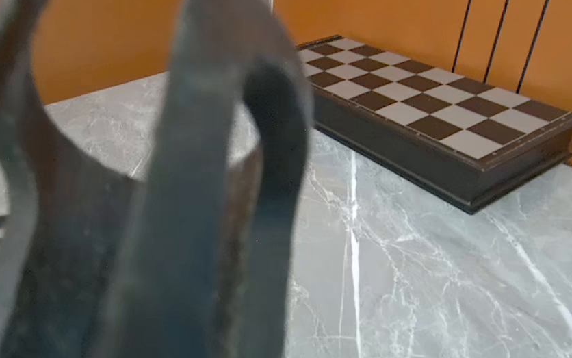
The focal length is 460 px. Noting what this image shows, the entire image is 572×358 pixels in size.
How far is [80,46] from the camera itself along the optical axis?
599mm

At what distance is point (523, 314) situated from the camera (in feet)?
1.045

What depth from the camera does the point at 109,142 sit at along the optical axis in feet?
1.570

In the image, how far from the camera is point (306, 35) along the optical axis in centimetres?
72.9

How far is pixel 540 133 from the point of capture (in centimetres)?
43.9

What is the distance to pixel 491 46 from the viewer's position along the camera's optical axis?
53.4 cm

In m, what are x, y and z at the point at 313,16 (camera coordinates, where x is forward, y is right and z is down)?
(0.706, 0.033, -0.222)

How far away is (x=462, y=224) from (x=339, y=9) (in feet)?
1.236

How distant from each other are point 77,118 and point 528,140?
0.461 meters

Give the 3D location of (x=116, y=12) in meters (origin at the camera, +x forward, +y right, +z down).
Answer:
(0.617, -0.237, -0.214)

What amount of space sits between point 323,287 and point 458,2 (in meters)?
0.365

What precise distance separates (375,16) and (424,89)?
15.8 centimetres

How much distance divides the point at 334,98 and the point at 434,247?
0.623 ft

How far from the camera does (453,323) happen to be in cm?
30.7

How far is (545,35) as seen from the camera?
49.4 centimetres

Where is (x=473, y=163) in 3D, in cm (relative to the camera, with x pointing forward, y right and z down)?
(39.5, 14.3, -1.0)

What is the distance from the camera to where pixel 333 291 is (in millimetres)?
321

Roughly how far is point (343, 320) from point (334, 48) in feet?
1.311
